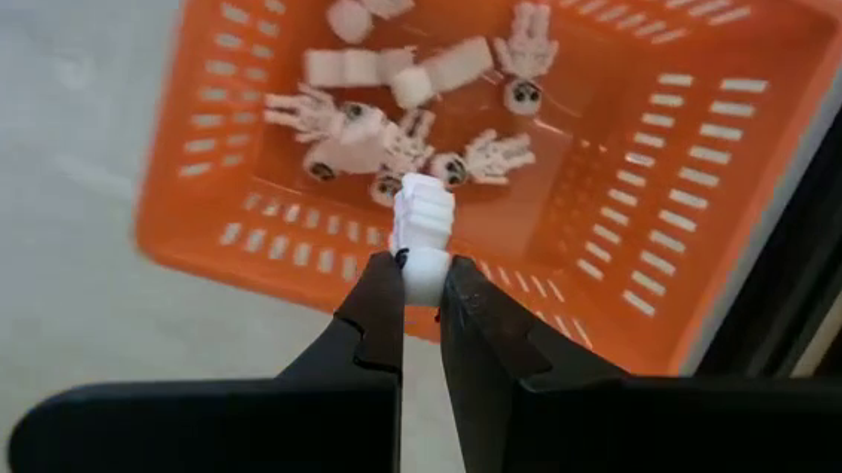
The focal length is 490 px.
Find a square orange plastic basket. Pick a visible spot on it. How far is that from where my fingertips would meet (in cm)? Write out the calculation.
Where the fingertips would meet: at (436, 287), depth ~ 10.9 cm
Square orange plastic basket: at (750, 72), depth ~ 13.4 cm
Ahead = object depth - fingertip depth = 13.4 - 10.9 = 2.5 cm
Right of the fingertips ~ 9.1 cm
Down from the fingertips ~ -5.6 cm
Distance = sqrt(ahead**2 + right**2 + down**2) = sqrt(2.5**2 + 9.1**2 + (-5.6)**2) = 11.0 cm
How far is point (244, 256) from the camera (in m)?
0.13
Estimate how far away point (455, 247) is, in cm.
18.0
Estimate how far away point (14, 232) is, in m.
0.17
